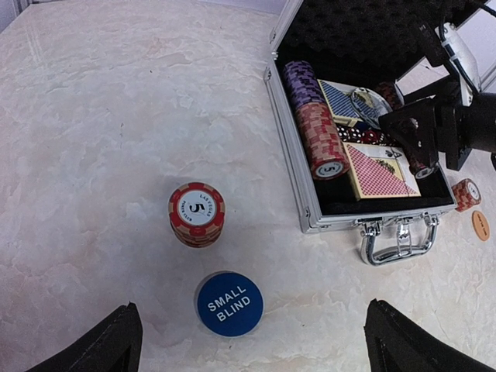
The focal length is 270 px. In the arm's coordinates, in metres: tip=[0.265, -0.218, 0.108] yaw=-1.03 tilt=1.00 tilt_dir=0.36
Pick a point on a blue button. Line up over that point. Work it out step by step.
Blue button: at (229, 301)
Going straight down, the gripper lands at: (215, 325)
Error right in the picture ≈ 0.011 m
Error up in the picture ≈ 0.018 m
Picture right, in the arm's axes = (cos(yaw), sin(yaw)) = (cos(-1.03), sin(-1.03)) = (0.515, -0.857)
Picture up, in the arm's axes = (-sin(yaw), cos(yaw)) = (0.857, 0.515)
Move = error right · picture right + error up · picture up = 0.011 · (0.515, -0.857) + 0.018 · (0.857, 0.515) = (0.021, 0.000) m
Target = tip + move = (0.265, -0.218) + (0.021, 0.000) = (0.286, -0.218) m
Length of the move = √(0.021² + 0.000²) = 0.021 m
Lined up to begin with (within 0.02 m)? 0.021 ≥ 0.02, so no
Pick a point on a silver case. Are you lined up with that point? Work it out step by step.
Silver case: at (312, 221)
Going straight down, the gripper lands at: (215, 325)
Error right in the picture ≈ 0.075 m
Error up in the picture ≈ 0.080 m
Picture right, in the arm's axes = (cos(yaw), sin(yaw)) = (cos(-1.03), sin(-1.03)) = (0.515, -0.857)
Picture up, in the arm's axes = (-sin(yaw), cos(yaw)) = (0.857, 0.515)
Move = error right · picture right + error up · picture up = 0.075 · (0.515, -0.857) + 0.080 · (0.857, 0.515) = (0.107, -0.023) m
Target = tip + move = (0.265, -0.218) + (0.107, -0.023) = (0.372, -0.241) m
Length of the move = √(0.107² + (-0.023)²) = 0.109 m
Lined up (within 0.02 m)? 0.109 ≥ 0.02, so no
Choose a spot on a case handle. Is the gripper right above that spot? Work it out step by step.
Case handle: at (404, 251)
Going straight down, the gripper lands at: (215, 325)
Error right in the picture ≈ 0.181 m
Error up in the picture ≈ 0.056 m
Picture right, in the arm's axes = (cos(yaw), sin(yaw)) = (cos(-1.03), sin(-1.03)) = (0.515, -0.857)
Picture up, in the arm's axes = (-sin(yaw), cos(yaw)) = (0.857, 0.515)
Move = error right · picture right + error up · picture up = 0.181 · (0.515, -0.857) + 0.056 · (0.857, 0.515) = (0.141, -0.126) m
Target = tip + move = (0.265, -0.218) + (0.141, -0.126) = (0.406, -0.344) m
Length of the move = √(0.141² + (-0.126)²) = 0.189 m
Lined up (within 0.02 m)? 0.189 ≥ 0.02, so no
